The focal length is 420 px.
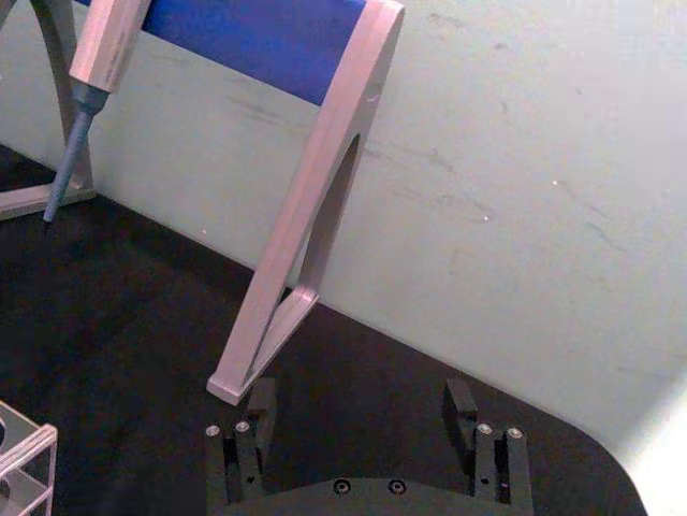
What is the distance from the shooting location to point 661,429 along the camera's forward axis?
0.406 m

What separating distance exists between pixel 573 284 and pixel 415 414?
7.31 inches

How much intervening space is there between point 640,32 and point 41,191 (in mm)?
544

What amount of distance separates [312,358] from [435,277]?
14.3 centimetres

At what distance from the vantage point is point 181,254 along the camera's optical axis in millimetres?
440

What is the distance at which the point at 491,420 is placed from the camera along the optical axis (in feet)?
1.252

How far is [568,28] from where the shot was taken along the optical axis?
0.319m

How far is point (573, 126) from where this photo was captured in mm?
340

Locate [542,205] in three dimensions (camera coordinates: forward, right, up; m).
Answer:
(0.367, 0.176, 0.046)

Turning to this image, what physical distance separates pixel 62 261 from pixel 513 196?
39.9 centimetres

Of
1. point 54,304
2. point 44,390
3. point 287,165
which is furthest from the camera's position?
point 287,165

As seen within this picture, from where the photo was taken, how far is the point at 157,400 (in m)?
0.281

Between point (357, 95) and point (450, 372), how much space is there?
11.57 inches

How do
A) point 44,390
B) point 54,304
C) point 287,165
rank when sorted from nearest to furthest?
point 44,390 < point 54,304 < point 287,165

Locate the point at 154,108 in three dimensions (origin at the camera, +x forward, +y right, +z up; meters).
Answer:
(0.438, -0.195, 0.157)

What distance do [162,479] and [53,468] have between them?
0.268ft

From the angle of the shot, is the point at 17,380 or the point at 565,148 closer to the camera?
the point at 17,380

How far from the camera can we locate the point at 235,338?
291 millimetres

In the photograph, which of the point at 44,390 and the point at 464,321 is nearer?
the point at 44,390

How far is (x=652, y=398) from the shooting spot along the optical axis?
0.399m

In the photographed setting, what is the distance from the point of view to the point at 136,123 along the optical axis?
17.70 inches

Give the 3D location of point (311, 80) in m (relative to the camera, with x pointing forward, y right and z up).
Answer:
(0.260, -0.018, 0.110)
